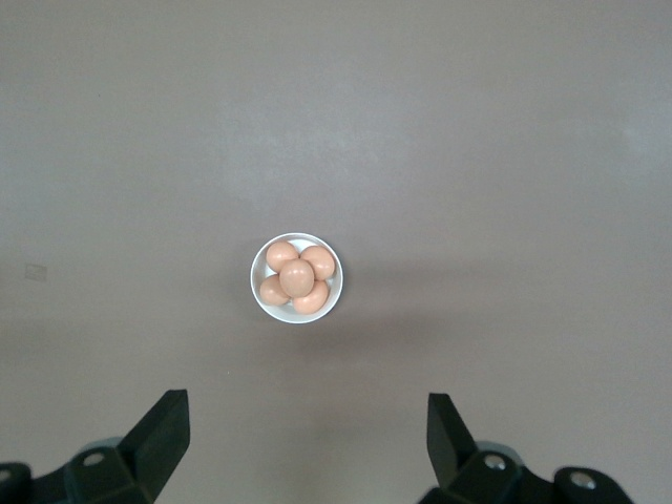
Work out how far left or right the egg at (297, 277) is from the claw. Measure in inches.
1.4 left
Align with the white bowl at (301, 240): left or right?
left
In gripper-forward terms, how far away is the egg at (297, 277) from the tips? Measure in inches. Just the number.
13.2
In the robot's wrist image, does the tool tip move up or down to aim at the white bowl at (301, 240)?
up
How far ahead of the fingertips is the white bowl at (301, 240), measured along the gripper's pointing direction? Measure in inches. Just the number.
15.4
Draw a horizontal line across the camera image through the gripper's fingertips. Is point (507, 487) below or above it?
below
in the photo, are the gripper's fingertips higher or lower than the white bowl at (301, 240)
lower
